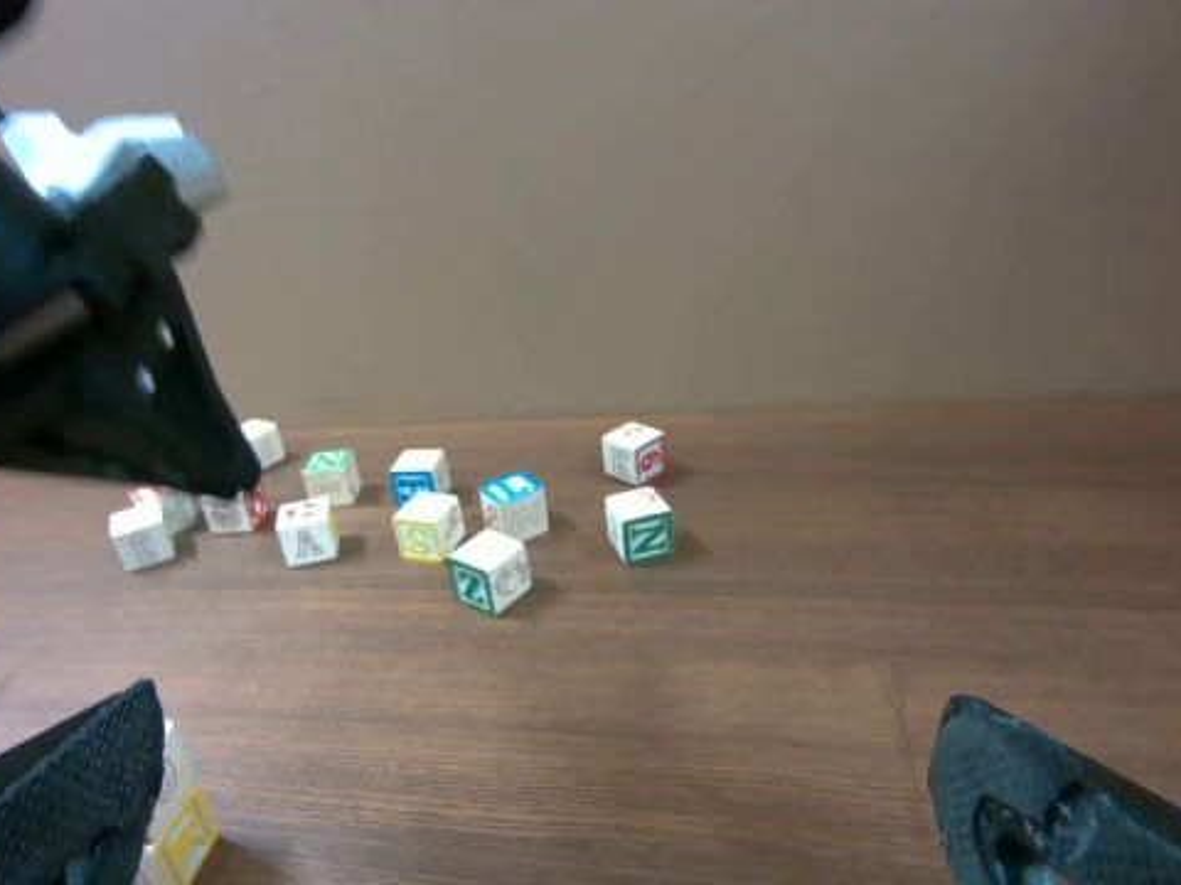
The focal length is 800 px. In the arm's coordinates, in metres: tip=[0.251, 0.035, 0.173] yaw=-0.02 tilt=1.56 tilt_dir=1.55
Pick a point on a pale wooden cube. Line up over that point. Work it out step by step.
Pale wooden cube: pixel (636, 443)
Going straight down, the gripper lands: below the image
Offset right in the image ≈ 0.037 m
Offset up in the image ≈ 0.399 m
Image right, in the arm's axes = (cos(yaw), sin(yaw)) = (cos(-0.02), sin(-0.02)) = (1.000, -0.020)
Image up, in the arm's axes = (-sin(yaw), cos(yaw)) = (0.020, 1.000)
Move = offset right × image right + offset up × image up = 0.037 × (1.000, -0.020) + 0.399 × (0.020, 1.000) = (0.045, 0.398) m
Goal = tip + move = (0.251, 0.035) + (0.045, 0.398) = (0.296, 0.433) m
Distance to move = √(0.045² + 0.398²) = 0.401 m
Lined up before the move (within 0.02 m)? 0.401 ≥ 0.02, so no
